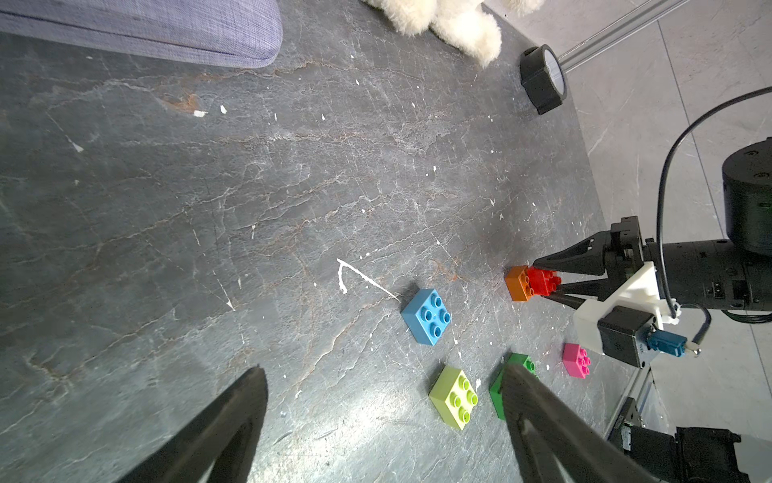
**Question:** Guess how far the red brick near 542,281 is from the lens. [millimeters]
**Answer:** Estimated at 326mm.

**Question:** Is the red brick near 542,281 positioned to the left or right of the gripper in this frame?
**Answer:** From what I can see, right.

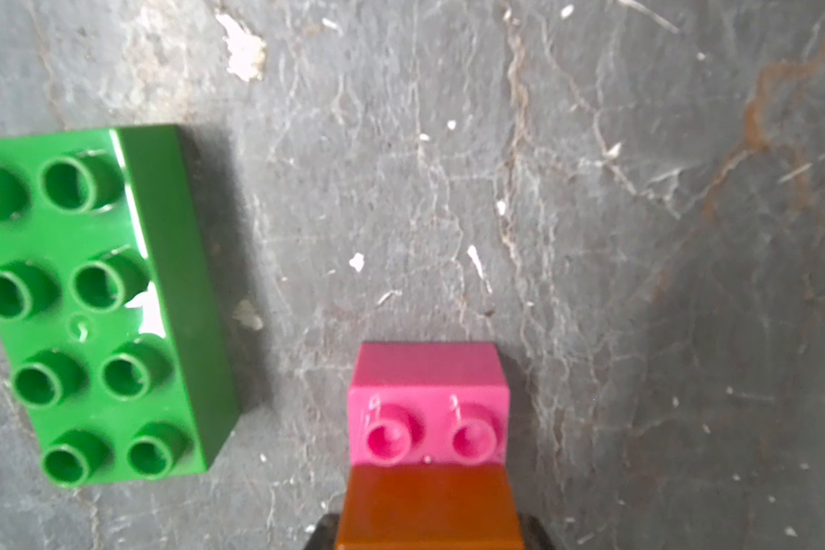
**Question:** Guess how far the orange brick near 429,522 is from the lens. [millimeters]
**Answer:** Estimated at 83mm.

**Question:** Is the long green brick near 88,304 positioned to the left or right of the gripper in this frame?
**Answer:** From what I can see, left.

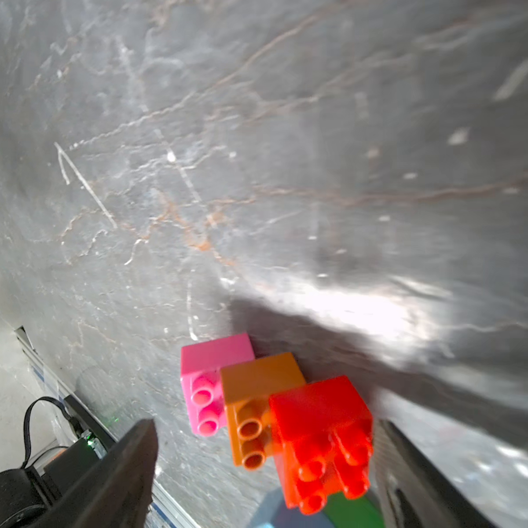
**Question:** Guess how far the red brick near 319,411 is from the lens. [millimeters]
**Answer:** Estimated at 100mm.

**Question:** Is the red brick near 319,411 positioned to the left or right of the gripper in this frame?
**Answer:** From what I can see, right.

